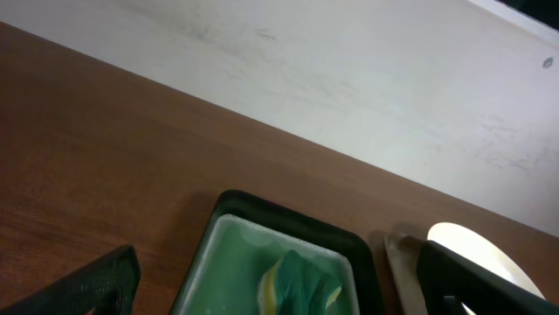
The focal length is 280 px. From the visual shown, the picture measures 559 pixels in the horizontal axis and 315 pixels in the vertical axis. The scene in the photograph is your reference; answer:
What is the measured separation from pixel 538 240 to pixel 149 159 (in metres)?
0.889

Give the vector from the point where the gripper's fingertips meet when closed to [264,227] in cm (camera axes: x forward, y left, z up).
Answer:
(24.7, 2.0, -5.0)

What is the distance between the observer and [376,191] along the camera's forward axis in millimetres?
569

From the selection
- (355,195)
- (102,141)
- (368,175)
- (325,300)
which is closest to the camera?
(325,300)

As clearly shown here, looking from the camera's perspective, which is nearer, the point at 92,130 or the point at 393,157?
the point at 92,130

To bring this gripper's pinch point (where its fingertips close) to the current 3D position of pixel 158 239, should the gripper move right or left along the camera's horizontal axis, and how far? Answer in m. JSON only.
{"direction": "left", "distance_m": 0.123}

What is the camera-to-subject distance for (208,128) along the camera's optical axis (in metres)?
0.518

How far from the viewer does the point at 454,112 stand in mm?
611

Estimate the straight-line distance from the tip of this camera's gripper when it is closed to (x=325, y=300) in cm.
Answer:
20.0

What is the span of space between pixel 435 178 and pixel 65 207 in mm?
718

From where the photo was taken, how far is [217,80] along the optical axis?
23.53 inches

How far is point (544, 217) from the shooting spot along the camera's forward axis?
0.718 metres

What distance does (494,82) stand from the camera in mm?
578

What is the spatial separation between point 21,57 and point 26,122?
0.694 ft

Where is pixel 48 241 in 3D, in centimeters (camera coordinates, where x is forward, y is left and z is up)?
(24.3, 20.2, -7.2)

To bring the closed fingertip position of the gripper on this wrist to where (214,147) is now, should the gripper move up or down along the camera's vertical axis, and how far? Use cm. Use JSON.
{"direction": "up", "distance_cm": 5.2}

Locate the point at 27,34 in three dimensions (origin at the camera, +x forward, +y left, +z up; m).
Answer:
(0.551, 0.498, 0.243)

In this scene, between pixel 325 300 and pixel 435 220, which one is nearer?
pixel 325 300

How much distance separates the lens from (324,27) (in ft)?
1.784

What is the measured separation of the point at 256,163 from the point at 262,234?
0.562ft

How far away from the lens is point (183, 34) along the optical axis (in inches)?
21.95

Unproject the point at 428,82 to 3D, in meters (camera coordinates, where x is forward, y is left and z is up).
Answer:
(0.584, -0.305, 0.157)

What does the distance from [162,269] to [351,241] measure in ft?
0.715

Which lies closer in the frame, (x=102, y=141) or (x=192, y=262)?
(x=192, y=262)

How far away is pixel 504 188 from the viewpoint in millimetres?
690

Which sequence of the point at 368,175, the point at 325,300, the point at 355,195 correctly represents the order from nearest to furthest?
1. the point at 325,300
2. the point at 355,195
3. the point at 368,175

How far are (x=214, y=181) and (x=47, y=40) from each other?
0.490m
